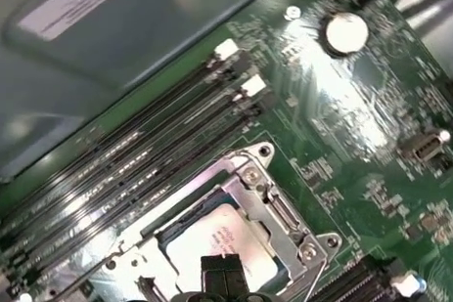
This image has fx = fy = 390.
A vertical line sweeps across the photo from right to left. Which does it reach last, the round silver battery seen at (345, 30) or the cpu? Format: JSON -> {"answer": "the cpu"}
After releasing the round silver battery seen at (345, 30), which way in the camera image should the wrist move to get to the cpu, left or right? Format: JSON -> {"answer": "left"}
